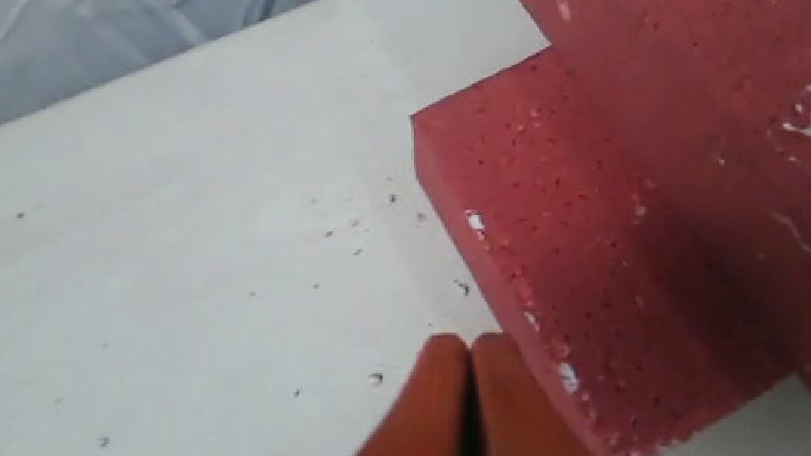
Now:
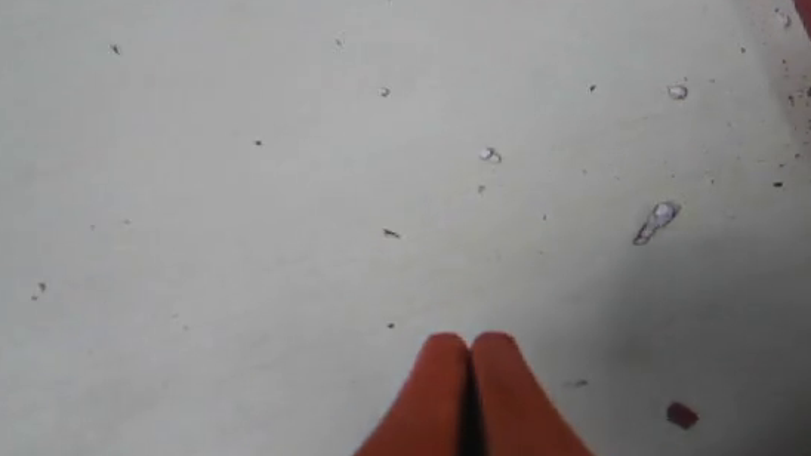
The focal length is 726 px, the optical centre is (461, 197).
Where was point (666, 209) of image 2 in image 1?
out of view
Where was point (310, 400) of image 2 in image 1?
out of view
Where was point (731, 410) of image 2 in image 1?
out of view
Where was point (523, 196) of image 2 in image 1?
out of view
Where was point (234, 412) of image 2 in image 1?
out of view
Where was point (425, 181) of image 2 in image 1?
out of view
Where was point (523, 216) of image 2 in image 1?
out of view
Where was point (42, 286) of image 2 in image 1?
out of view
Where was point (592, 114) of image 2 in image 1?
[301, 418]
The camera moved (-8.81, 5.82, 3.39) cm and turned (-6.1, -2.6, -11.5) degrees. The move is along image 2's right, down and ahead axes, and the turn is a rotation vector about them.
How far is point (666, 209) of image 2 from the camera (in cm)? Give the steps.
Match in image 1: out of view, so can't triangulate
Estimated depth ≈ 20.0 cm
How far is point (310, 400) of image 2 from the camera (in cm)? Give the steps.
Match in image 1: out of view, so can't triangulate
Estimated depth ≈ 18.1 cm
